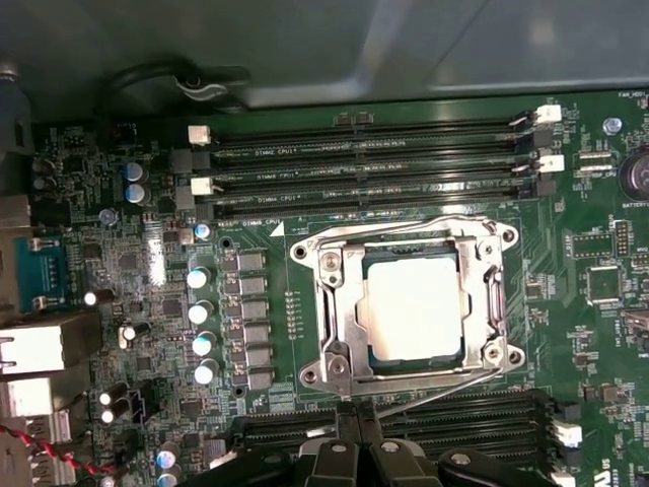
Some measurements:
distance camera the cpu cover at [340, 316]
17.3 centimeters
Depth to the green motherboard at [123, 255], please.
17.4 centimeters
What is the true 3D distance from the cpu cover at [340, 316] to point [15, 162]?
14.5 centimeters
Tell me the distance from the viewpoint to point [15, 162].
15.8 centimeters
Need depth of point [93, 289] from the camera.
17.4 centimeters
